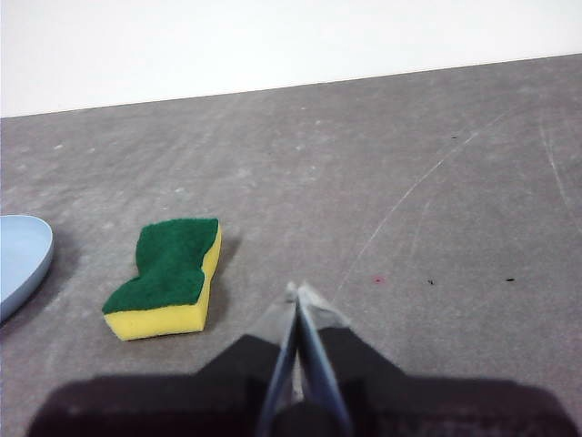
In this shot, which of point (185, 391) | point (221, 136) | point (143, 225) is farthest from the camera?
point (221, 136)

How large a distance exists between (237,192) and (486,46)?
0.51 metres

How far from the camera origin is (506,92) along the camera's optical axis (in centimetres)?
58.2

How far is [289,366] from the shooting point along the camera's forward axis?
0.365 ft

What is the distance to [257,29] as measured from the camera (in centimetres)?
71.2

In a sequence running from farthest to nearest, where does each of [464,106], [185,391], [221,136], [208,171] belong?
[221,136] > [464,106] > [208,171] > [185,391]

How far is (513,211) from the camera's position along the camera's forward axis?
0.35m

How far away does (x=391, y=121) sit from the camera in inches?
21.91

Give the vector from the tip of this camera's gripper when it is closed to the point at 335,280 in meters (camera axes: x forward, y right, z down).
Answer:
(0.179, 0.028, 0.023)

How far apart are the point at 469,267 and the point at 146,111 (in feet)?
2.17

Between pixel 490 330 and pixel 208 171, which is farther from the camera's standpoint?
pixel 208 171

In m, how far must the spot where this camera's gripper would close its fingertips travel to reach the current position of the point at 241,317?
0.17

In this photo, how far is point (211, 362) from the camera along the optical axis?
0.277 ft

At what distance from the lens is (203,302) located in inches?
11.29

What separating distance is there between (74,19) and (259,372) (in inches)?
34.02

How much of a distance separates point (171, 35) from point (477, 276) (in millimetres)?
677

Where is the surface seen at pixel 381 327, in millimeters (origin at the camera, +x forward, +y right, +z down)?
(270, 55, 72)

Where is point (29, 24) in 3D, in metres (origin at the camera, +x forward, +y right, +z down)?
(0.757, -0.498, -0.358)

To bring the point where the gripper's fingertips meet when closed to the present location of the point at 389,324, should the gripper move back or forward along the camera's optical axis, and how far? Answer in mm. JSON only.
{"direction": "forward", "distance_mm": 138}

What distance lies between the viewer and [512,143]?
453 millimetres

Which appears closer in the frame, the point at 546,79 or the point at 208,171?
the point at 208,171

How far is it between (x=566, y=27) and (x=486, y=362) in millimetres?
647

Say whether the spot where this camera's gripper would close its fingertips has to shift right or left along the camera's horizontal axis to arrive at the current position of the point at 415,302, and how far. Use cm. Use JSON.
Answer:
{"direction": "right", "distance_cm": 8.1}

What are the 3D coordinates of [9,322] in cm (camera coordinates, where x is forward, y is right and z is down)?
(32.8, -23.1, 8.4)

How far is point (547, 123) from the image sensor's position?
1.576ft

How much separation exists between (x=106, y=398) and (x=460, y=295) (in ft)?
0.88

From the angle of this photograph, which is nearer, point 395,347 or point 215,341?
point 395,347
